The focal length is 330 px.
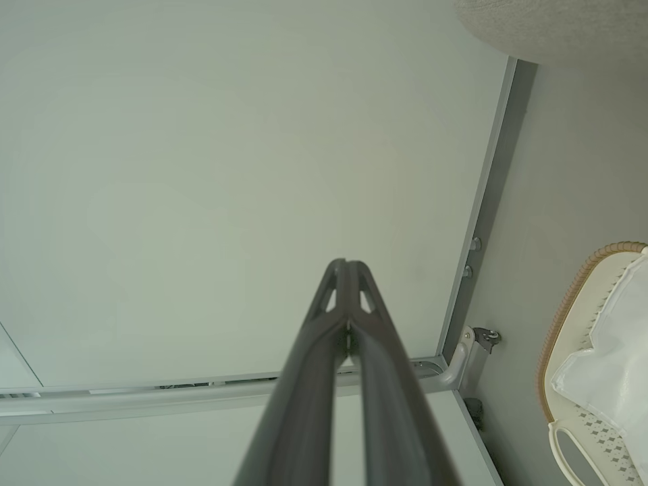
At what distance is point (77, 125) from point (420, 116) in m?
0.633

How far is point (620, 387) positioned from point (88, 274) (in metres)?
0.982

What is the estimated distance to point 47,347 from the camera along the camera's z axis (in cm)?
78.3

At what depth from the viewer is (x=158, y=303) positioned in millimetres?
767

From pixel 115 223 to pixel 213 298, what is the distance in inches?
10.06

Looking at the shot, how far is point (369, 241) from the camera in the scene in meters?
0.774

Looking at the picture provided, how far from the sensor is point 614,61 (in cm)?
22.9

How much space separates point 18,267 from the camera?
693mm

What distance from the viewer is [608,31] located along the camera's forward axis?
204 mm

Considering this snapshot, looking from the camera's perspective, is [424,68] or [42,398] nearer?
[424,68]

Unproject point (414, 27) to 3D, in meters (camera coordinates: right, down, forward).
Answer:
(0.164, -0.387, 0.602)

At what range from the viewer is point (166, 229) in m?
0.697

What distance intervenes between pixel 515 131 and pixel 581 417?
0.552m

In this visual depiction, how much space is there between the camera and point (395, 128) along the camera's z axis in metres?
0.677

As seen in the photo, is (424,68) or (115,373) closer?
(424,68)

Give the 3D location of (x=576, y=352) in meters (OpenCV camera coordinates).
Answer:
(0.350, 0.150, 0.420)

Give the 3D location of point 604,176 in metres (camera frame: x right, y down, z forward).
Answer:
(0.454, -0.109, 0.507)

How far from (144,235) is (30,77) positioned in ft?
1.039

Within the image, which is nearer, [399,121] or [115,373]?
[399,121]

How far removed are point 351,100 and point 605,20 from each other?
487mm

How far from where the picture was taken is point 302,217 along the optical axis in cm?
72.9
